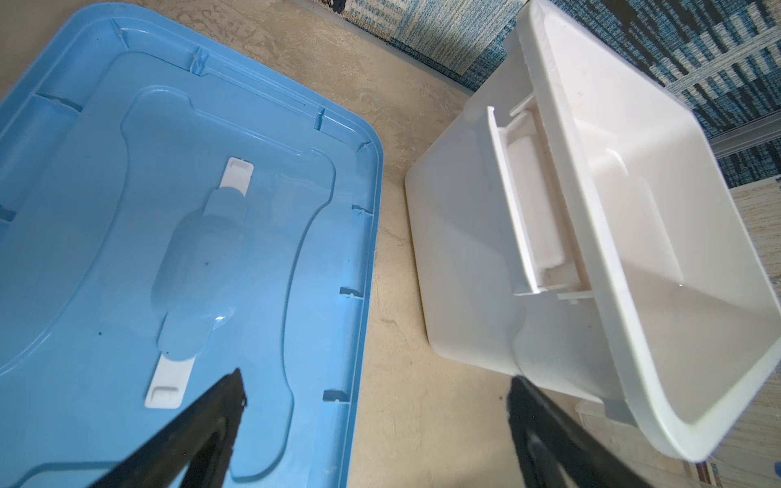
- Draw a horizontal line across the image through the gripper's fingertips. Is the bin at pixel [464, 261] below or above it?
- In the image, the bin at pixel [464, 261] is above the gripper's fingertips.
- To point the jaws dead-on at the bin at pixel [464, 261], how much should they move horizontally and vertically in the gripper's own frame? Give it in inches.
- You'd move 2.8 in right and 0.9 in down.
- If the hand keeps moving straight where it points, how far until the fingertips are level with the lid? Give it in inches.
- Still 4.2 in.
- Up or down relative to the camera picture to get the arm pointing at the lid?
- Should be up.
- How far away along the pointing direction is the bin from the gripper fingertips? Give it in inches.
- Looks like 4.7 in.
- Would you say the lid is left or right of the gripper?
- Left.
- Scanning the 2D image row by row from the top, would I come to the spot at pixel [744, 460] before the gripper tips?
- No.
